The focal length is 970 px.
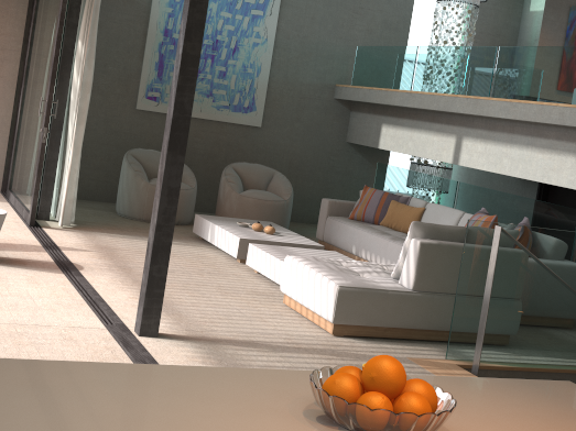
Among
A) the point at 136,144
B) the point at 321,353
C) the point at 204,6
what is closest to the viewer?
the point at 204,6

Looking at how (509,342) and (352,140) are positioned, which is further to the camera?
(352,140)

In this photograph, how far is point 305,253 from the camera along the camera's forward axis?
29.4 feet

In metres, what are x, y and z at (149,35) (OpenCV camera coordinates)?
(-1.76, -2.28, 12.22)

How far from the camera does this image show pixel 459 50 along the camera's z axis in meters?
10.9

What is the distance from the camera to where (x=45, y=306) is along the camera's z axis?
6585 millimetres

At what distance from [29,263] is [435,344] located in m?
3.30

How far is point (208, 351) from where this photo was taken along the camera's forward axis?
19.7ft

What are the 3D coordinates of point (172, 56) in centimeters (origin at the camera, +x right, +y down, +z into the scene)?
(-149, -204, 1238)

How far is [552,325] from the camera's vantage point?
709cm

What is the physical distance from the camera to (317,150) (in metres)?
13.4

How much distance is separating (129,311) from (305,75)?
23.2 ft

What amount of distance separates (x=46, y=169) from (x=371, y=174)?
5249 mm

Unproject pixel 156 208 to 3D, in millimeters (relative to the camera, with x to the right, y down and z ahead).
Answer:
(-812, -47, 6044)

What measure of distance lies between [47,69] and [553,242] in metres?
5.43

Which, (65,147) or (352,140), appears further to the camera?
(352,140)

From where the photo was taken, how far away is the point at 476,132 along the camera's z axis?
1065 cm

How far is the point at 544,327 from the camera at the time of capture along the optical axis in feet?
23.2

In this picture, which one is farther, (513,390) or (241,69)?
(241,69)

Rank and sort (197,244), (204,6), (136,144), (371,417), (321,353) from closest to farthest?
(371,417), (204,6), (321,353), (197,244), (136,144)

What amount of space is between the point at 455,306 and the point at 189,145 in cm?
661

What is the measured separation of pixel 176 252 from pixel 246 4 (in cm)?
450

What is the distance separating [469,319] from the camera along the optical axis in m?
6.81
